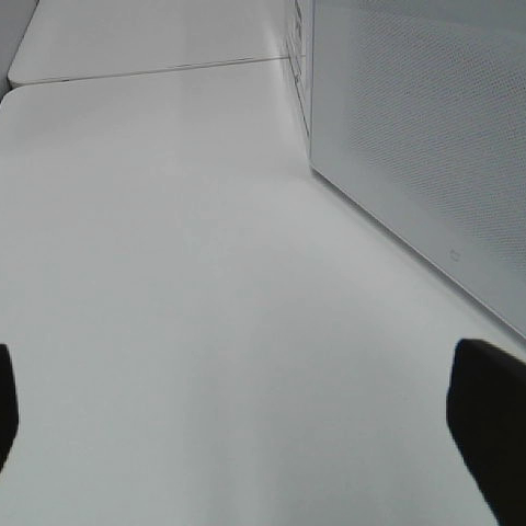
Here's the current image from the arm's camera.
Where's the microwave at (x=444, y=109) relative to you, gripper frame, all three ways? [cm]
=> right 14.0 / up 2.6 / forward 25.6
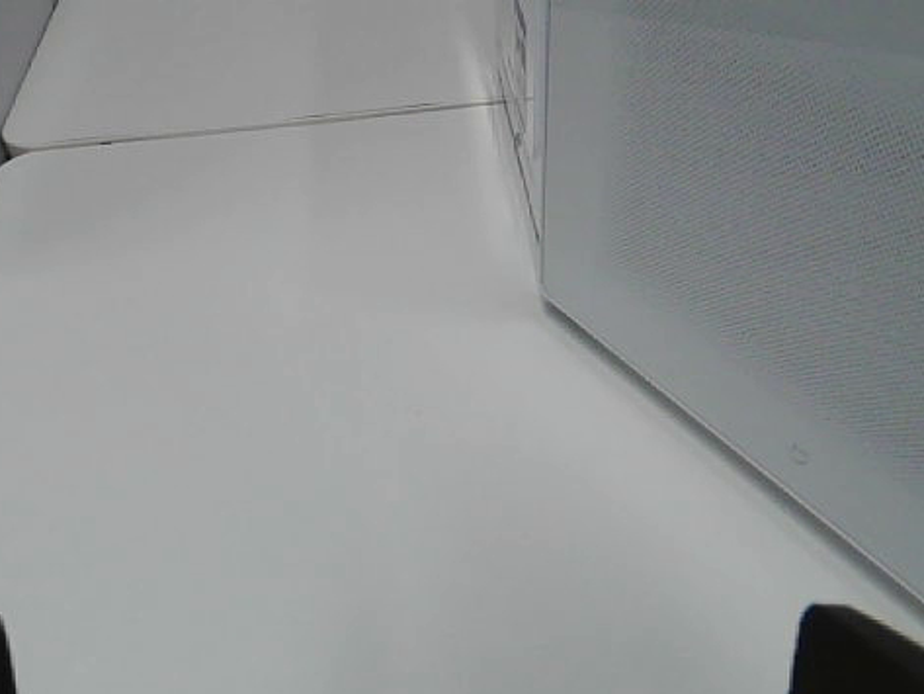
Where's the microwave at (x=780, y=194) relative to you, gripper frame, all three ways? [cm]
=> right 14.0 / up 2.6 / forward 25.6
